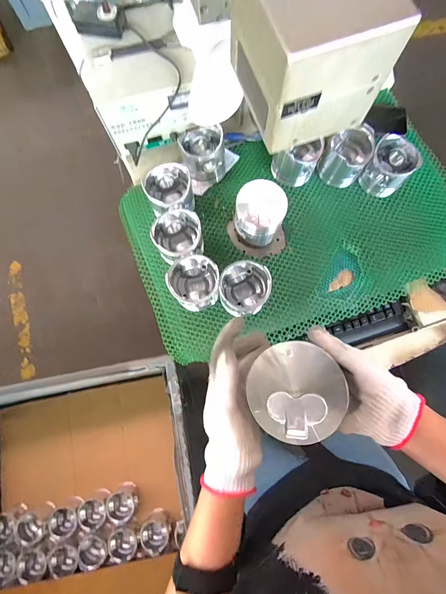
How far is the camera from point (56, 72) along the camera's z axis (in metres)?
1.545

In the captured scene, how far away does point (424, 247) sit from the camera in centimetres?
61.9

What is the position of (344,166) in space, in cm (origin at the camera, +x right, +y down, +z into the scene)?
(24.2, -26.0, 59.5)

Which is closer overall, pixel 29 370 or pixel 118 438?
pixel 118 438

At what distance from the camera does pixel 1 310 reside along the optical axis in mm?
1565

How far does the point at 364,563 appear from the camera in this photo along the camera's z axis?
0.716 ft

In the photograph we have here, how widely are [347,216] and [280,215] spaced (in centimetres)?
19.9

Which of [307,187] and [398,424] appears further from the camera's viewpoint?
[307,187]

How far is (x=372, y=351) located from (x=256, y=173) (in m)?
0.458

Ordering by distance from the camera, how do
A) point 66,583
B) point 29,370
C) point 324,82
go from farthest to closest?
point 29,370, point 66,583, point 324,82

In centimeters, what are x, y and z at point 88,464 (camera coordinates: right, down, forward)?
(-46.3, 57.6, 103.3)

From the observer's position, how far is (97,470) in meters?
1.037

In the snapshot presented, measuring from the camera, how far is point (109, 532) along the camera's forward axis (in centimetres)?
93.1

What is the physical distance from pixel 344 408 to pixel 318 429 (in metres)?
0.030

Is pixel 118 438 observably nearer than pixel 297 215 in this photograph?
No

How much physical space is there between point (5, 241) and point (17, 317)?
48.3 cm

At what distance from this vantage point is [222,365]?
0.285m

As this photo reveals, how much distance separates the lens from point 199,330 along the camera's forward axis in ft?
1.926

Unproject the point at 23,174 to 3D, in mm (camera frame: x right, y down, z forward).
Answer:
(-1018, -626, 1529)

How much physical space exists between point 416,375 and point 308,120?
3.133 feet

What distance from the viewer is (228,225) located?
62.4 cm

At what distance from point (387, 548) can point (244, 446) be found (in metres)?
0.127

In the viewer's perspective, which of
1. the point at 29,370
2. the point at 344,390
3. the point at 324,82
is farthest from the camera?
the point at 29,370
